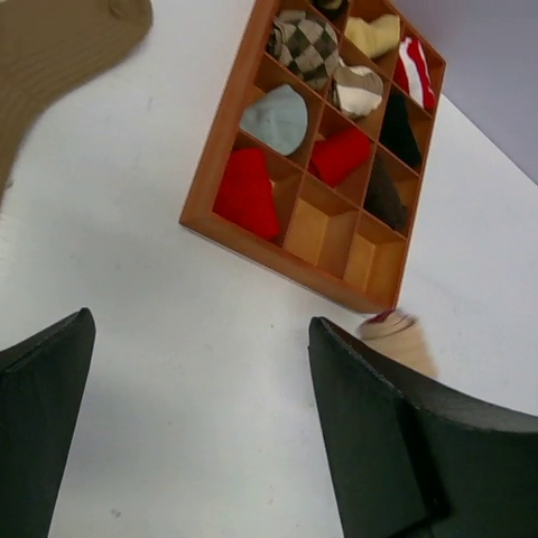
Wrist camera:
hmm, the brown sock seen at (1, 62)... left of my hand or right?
left
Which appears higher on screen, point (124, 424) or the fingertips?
the fingertips
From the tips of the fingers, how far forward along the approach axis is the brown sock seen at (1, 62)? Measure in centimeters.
25.1
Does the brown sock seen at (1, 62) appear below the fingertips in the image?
no
